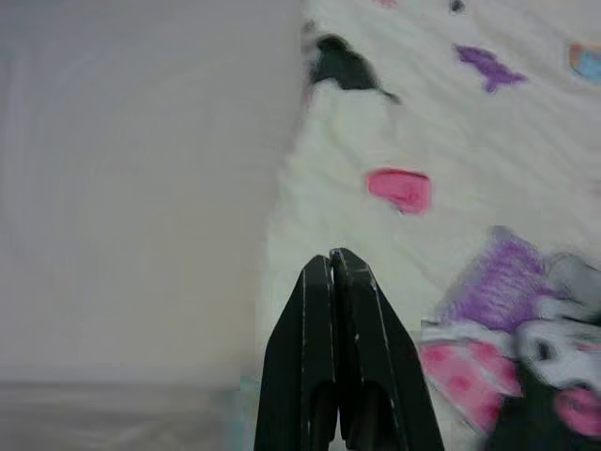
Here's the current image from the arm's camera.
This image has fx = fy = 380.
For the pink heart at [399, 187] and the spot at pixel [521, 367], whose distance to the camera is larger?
the pink heart at [399, 187]

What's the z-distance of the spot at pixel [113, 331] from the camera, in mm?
368 millimeters

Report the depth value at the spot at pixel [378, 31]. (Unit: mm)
544 millimeters

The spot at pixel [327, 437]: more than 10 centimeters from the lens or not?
no

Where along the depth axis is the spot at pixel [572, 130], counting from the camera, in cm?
47.5 centimeters

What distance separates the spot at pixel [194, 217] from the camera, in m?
0.428 meters

